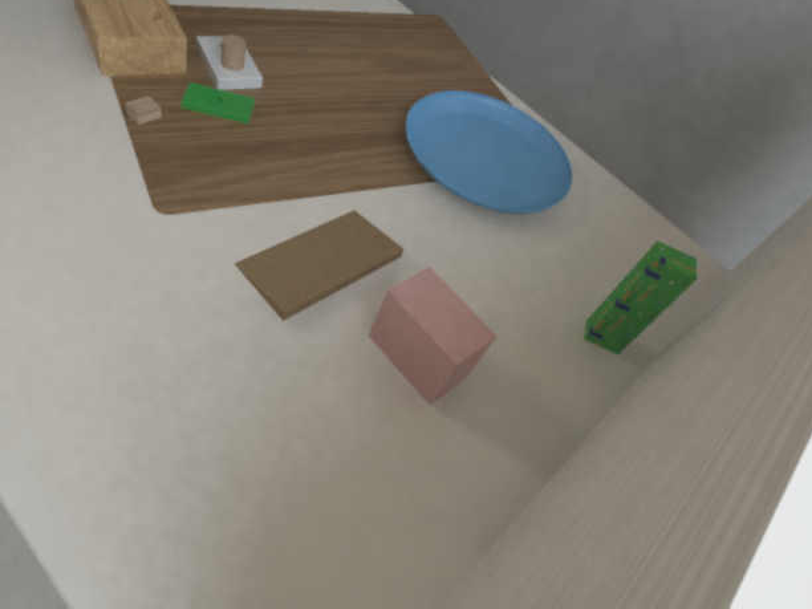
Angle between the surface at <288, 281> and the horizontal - 10 degrees
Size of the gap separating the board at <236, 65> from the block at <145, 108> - 9 cm
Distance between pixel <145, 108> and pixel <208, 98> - 8 cm
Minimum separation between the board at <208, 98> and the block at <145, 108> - 3 cm
